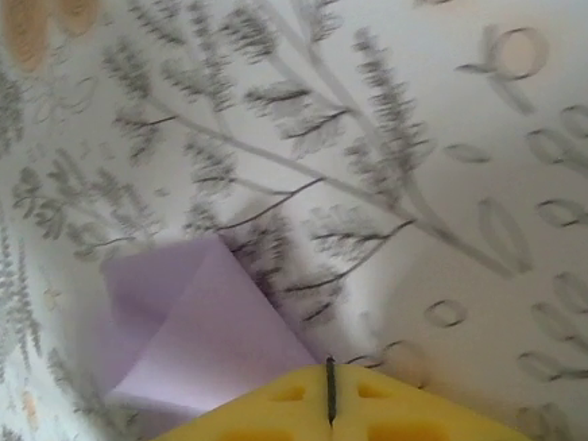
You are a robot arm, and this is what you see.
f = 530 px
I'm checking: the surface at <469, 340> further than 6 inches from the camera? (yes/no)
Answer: no
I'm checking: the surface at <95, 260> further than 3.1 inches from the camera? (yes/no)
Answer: yes
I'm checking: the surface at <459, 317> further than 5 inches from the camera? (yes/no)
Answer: no
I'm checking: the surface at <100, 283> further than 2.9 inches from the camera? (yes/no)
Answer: yes
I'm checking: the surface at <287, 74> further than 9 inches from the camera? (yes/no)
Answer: no
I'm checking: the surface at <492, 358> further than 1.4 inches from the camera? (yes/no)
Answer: yes
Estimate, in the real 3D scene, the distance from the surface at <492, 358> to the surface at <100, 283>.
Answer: 5.2 inches
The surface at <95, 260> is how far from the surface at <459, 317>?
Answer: 5.0 inches
